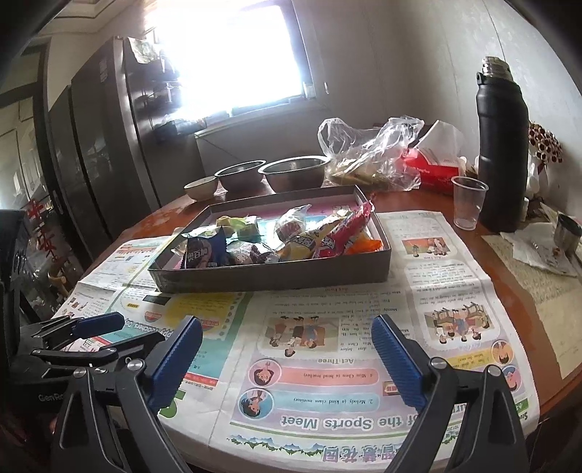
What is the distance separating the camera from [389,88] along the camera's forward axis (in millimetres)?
1020

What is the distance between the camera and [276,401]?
141 mm

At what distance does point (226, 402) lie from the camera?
14.3cm

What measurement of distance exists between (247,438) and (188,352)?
88mm

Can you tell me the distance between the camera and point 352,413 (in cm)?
12.2

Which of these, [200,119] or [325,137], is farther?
[200,119]

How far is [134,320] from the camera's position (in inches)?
9.28

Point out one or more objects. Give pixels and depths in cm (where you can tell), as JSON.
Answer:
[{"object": "flask", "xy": [502, 146]}, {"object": "desk", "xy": [433, 198], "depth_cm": 38.5}]

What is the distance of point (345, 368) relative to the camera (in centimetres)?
15.5

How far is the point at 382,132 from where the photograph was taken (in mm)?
328

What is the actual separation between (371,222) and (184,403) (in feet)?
0.987

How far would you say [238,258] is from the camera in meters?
0.263

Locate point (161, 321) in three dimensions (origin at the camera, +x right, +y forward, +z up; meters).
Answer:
(-0.154, 0.231, -0.080)

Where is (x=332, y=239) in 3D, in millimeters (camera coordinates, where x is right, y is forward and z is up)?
(43, 216, 15)

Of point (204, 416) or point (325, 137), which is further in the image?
point (325, 137)

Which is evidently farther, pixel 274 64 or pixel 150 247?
pixel 274 64

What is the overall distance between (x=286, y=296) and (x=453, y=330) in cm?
17.4

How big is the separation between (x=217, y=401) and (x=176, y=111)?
1345 mm
